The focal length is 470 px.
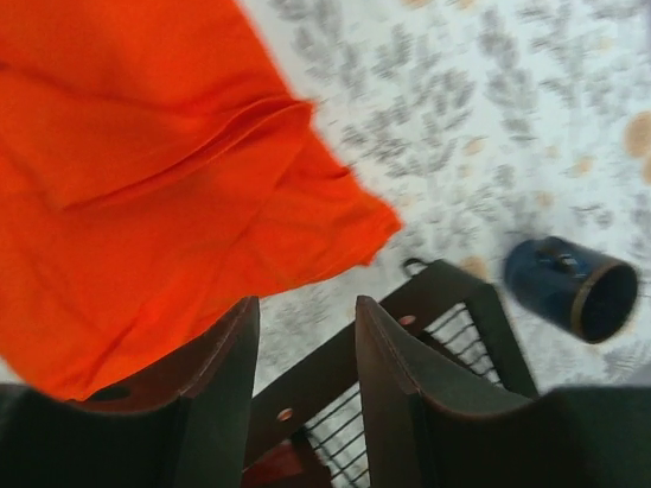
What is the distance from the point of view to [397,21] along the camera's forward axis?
298 millimetres

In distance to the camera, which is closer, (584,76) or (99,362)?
(99,362)

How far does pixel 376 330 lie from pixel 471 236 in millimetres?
281

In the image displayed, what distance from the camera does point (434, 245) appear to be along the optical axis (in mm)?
360

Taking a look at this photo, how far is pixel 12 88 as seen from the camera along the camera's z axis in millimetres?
218

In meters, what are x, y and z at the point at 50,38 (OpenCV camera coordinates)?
(-0.136, -0.101, 0.224)

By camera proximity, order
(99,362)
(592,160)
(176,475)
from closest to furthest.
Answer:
(176,475), (99,362), (592,160)

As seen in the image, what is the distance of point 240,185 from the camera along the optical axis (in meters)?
0.269

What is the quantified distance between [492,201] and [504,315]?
3.89 inches

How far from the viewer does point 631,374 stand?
50.9 cm

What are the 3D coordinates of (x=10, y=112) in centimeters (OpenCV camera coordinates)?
(-15.3, -6.4, 21.9)

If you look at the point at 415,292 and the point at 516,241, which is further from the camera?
the point at 516,241

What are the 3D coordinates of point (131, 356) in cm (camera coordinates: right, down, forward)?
(-11.5, 6.7, 27.1)

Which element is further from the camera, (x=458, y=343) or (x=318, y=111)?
(x=458, y=343)

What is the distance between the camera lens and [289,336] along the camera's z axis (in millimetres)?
335

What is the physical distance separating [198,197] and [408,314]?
14.9cm

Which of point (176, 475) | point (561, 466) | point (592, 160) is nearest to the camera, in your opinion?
point (561, 466)

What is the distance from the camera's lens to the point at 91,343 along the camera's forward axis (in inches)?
10.24

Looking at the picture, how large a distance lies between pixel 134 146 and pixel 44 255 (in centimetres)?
7.6

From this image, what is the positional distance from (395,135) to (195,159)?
0.456 ft

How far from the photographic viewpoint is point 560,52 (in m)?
0.353

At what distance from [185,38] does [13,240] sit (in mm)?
139

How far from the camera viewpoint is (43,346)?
0.823 ft
